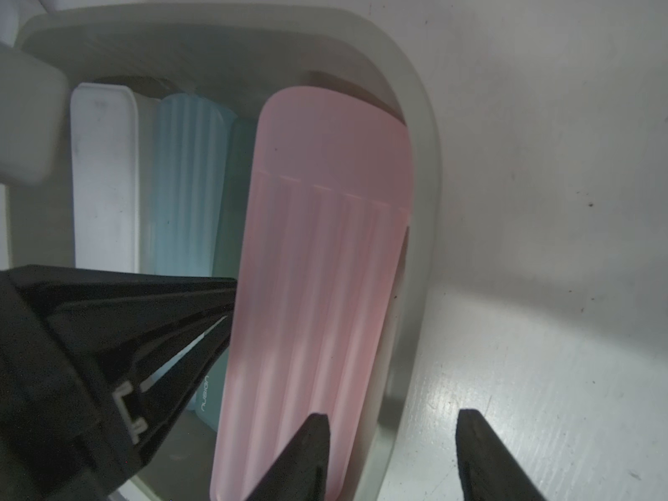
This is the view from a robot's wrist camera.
Can you tell if the pink case at [322, 259] is closer to the camera than pixel [49, 144]?
A: Yes
B: No
A
In three-dimensional space, how far apart are the pink case at [322, 259] and pixel [323, 438]?
A: 0.071 m
B: 0.019 m
C: 0.037 m
D: 0.010 m
A
Distance of pixel [312, 216] from the lens?
A: 0.074 m
B: 0.132 m
B
